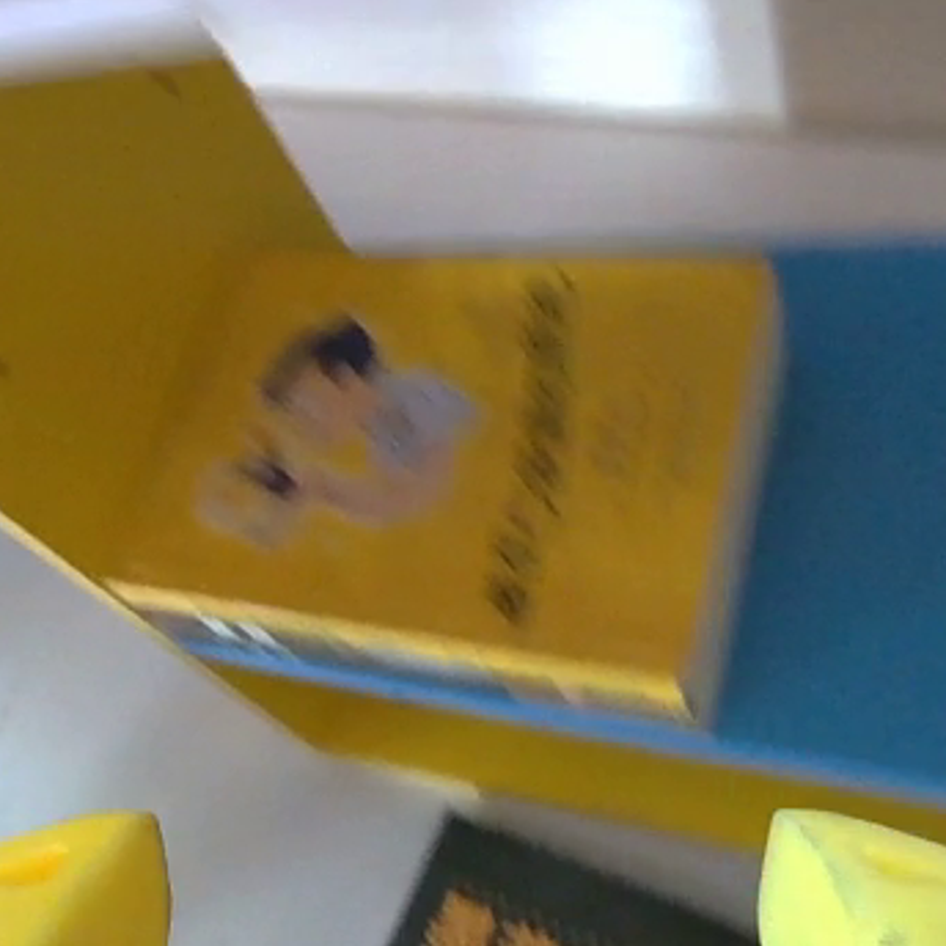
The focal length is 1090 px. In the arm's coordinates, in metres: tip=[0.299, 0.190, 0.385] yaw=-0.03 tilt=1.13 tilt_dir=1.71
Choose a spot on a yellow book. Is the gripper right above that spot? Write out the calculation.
Yellow book: pixel (482, 479)
Where the gripper would land: below the picture
Offset right in the picture ≈ -0.054 m
Offset up in the picture ≈ 0.176 m
Picture right, in the arm's axes = (cos(yaw), sin(yaw)) = (cos(-0.03), sin(-0.03)) = (1.000, -0.030)
Picture up, in the arm's axes = (-sin(yaw), cos(yaw)) = (0.030, 1.000)
Move = offset right · picture right + offset up · picture up = -0.054 · (1.000, -0.030) + 0.176 · (0.030, 1.000) = (-0.049, 0.178) m
Target = tip + move = (0.299, 0.190) + (-0.049, 0.178) = (0.250, 0.368) m
Length of the move = √((-0.049)² + 0.178²) = 0.185 m
Lined up (within 0.02 m)? 0.185 ≥ 0.02, so no
